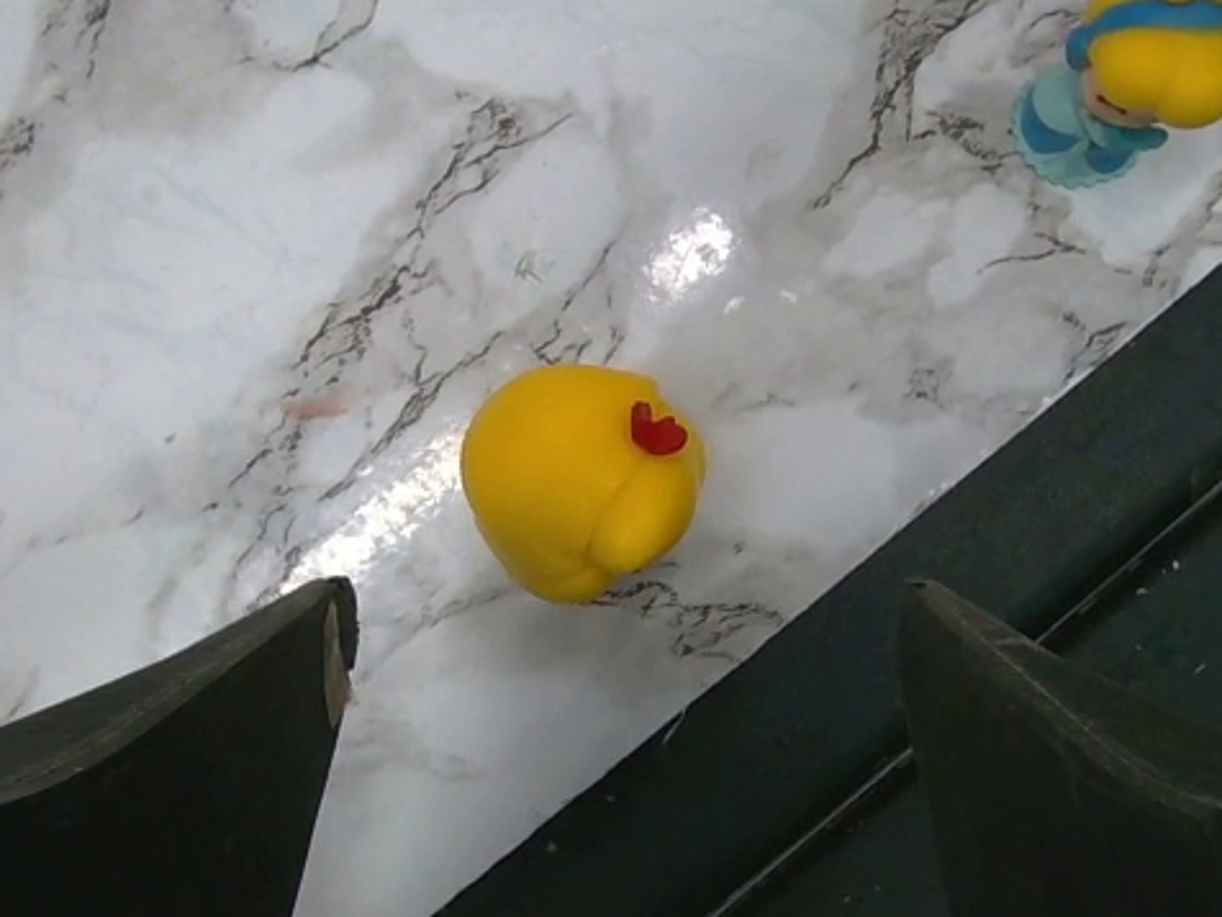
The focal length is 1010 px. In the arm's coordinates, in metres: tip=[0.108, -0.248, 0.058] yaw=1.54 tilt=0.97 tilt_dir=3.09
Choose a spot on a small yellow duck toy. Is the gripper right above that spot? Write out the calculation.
Small yellow duck toy: pixel (586, 468)
Going straight down, the gripper lands at: (624, 600)
Gap right in the image: about -0.005 m
Gap up in the image: about 0.020 m
Image right, in the arm's axes = (cos(yaw), sin(yaw)) = (cos(1.54), sin(1.54)) = (0.031, 1.000)
Image up, in the arm's axes = (-sin(yaw), cos(yaw)) = (-1.000, 0.031)
Move = gap right * image right + gap up * image up = -0.005 * (0.031, 1.000) + 0.020 * (-1.000, 0.031) = (-0.020, -0.004) m
Goal = tip + move = (0.108, -0.248) + (-0.020, -0.004) = (0.088, -0.252) m
Length of the move = sqrt((-0.020)^2 + (-0.004)^2) = 0.02040 m
Lined up (within 0.02 m)? 0.02040 >= 0.02, so no
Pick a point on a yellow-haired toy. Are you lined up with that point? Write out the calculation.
Yellow-haired toy: pixel (1166, 52)
Going straight down, the gripper lands at: (624, 600)
Gap right in the image: about 0.086 m
Gap up in the image: about 0.087 m
Image right, in the arm's axes = (cos(yaw), sin(yaw)) = (cos(1.54), sin(1.54)) = (0.031, 1.000)
Image up, in the arm's axes = (-sin(yaw), cos(yaw)) = (-1.000, 0.031)
Move = gap right * image right + gap up * image up = 0.086 * (0.031, 1.000) + 0.087 * (-1.000, 0.031) = (-0.084, 0.089) m
Goal = tip + move = (0.108, -0.248) + (-0.084, 0.089) = (0.024, -0.159) m
Length of the move = sqrt((-0.084)^2 + 0.089^2) = 0.122 m
Lined up (within 0.02 m)? 0.122 >= 0.02, so no
